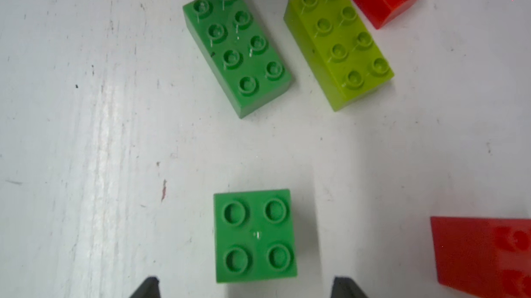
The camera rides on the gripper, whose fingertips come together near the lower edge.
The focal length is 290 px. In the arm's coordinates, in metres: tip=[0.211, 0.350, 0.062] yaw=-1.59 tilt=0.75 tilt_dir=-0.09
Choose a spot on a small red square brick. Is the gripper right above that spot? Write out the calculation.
Small red square brick: at (504, 260)
Spot straight below the gripper: (242, 285)
Error right in the picture ≈ 0.110 m
Error up in the picture ≈ 0.008 m
Picture right, in the arm's axes = (cos(yaw), sin(yaw)) = (cos(-1.59), sin(-1.59)) = (-0.019, -1.000)
Picture up, in the arm's axes = (-sin(yaw), cos(yaw)) = (1.000, -0.019)
Move = error right * picture right + error up * picture up = 0.110 * (-0.019, -1.000) + 0.008 * (1.000, -0.019) = (0.006, -0.110) m
New position = tip + move = (0.211, 0.350) + (0.006, -0.110) = (0.217, 0.240) m
Length of the move = sqrt(0.006^2 + (-0.110)^2) = 0.110 m
Lined up (within 0.02 m)? 0.110 >= 0.02, so no
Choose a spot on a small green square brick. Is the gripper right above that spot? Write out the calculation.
Small green square brick: at (255, 236)
Spot straight below the gripper: (242, 285)
Error right in the picture ≈ 0.005 m
Error up in the picture ≈ 0.016 m
Picture right, in the arm's axes = (cos(yaw), sin(yaw)) = (cos(-1.59), sin(-1.59)) = (-0.019, -1.000)
Picture up, in the arm's axes = (-sin(yaw), cos(yaw)) = (1.000, -0.019)
Move = error right * picture right + error up * picture up = 0.005 * (-0.019, -1.000) + 0.016 * (1.000, -0.019) = (0.016, -0.005) m
New position = tip + move = (0.211, 0.350) + (0.016, -0.005) = (0.227, 0.345) m
Length of the move = sqrt(0.016^2 + (-0.005)^2) = 0.017 m
Lined up (within 0.02 m)? 0.017 < 0.02, so yes
